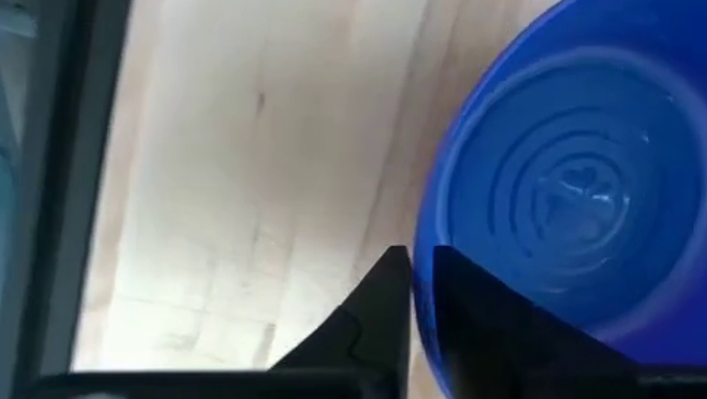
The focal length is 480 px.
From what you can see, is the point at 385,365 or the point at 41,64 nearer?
the point at 385,365

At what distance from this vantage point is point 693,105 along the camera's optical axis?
4.76 inches

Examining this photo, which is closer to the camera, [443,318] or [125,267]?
[443,318]

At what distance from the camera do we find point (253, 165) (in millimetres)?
132

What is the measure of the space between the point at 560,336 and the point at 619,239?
3.42 inches

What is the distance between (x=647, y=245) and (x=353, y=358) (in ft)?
0.373

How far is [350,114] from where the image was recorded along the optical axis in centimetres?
13.0

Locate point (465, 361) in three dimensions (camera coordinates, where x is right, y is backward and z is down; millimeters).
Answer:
(19, -79, 27)

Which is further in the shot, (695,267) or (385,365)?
(695,267)

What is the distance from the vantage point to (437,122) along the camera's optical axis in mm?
132

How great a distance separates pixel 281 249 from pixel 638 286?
0.105m

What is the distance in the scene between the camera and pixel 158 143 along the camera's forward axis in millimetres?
129

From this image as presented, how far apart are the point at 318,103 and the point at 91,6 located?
59 mm

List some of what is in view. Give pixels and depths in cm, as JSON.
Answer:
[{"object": "blue bowl", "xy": [623, 180], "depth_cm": 13.0}]

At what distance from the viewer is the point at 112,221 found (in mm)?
133

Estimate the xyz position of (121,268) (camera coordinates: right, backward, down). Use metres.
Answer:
(-0.064, -0.136, 0.019)

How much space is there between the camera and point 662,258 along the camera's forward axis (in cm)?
13.4

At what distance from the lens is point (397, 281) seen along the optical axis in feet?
0.278
